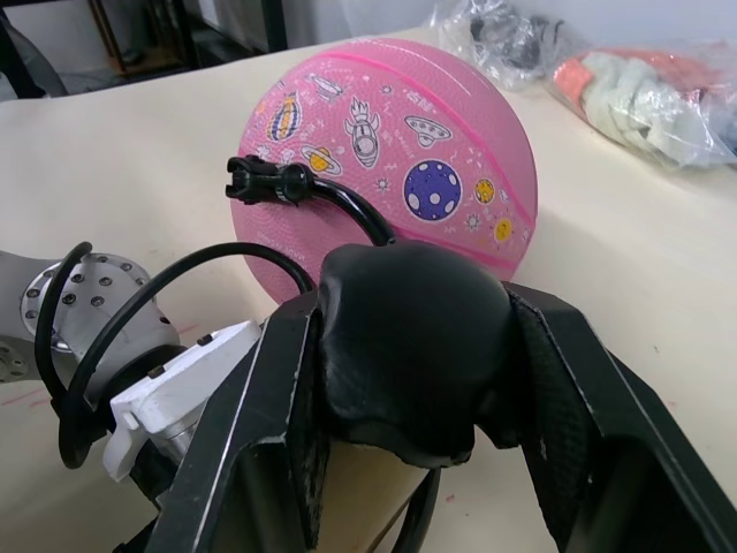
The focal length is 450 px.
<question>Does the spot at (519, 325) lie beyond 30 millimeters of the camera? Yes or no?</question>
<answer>yes</answer>
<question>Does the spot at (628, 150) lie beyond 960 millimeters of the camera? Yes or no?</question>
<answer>no</answer>
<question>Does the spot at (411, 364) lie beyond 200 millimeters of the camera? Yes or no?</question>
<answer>no</answer>
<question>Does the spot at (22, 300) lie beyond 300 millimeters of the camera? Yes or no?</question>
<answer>no</answer>
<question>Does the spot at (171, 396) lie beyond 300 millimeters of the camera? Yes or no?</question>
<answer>no</answer>
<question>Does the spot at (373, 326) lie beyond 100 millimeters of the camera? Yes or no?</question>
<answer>no</answer>
